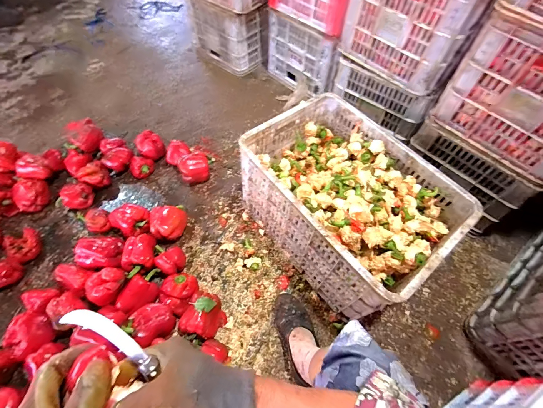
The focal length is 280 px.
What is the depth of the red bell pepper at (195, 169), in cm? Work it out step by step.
Endpoints: (193, 151), (193, 184)
True size ≈ 11.4 cm
Size in the image = 184 - 151 = 33 px
Distance = focal length · true size / size in the image = 280 · 11.4 / 33 = 96.7 cm
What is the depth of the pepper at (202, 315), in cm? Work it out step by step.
Endpoints: (178, 321), (226, 321)
True size ≈ 12.5 cm
Size in the image = 226 - 178 = 48 px
Distance = focal length · true size / size in the image = 280 · 12.5 / 48 = 72.9 cm
